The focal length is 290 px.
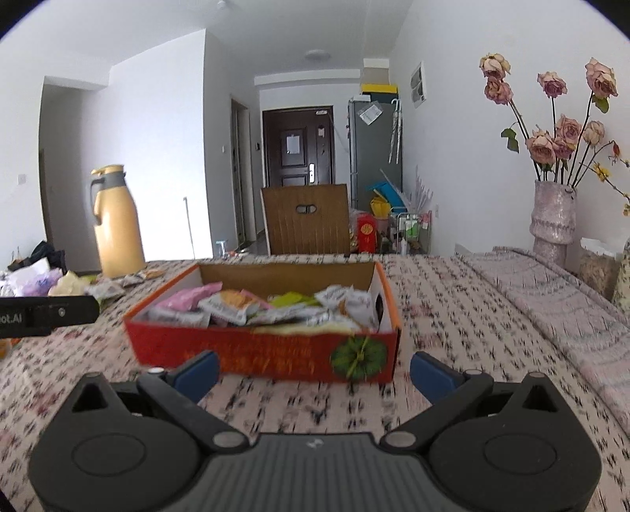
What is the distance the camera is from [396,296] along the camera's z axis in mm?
511

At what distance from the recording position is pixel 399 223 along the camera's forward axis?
203.8 cm

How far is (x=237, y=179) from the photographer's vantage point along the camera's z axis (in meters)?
3.65

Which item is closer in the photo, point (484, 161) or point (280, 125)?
point (484, 161)

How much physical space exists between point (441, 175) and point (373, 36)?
207.2 cm

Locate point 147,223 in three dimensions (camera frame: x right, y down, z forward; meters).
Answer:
(-1.837, -0.668, 2.774)

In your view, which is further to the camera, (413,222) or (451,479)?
(413,222)

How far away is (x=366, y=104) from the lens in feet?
8.71

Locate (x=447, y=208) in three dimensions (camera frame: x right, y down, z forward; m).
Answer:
(0.817, -0.475, 1.659)

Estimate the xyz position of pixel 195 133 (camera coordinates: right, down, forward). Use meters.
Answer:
(-1.194, -1.487, 2.438)

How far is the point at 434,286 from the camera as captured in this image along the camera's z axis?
1.811ft

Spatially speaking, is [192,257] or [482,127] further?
[192,257]

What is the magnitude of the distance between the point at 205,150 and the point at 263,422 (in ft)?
9.58

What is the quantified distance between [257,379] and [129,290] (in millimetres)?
461

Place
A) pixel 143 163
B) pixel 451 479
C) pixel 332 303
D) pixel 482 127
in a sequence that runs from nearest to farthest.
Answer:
1. pixel 451 479
2. pixel 332 303
3. pixel 482 127
4. pixel 143 163

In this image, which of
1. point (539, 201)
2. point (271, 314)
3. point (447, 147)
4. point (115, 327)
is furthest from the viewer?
point (447, 147)

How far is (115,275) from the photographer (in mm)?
664

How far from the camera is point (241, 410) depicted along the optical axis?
268mm

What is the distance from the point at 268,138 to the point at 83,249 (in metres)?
3.36

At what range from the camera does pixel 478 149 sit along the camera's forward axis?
3.714 feet

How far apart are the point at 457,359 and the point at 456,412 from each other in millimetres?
304

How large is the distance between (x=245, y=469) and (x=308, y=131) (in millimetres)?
5009

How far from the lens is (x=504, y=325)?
0.39m
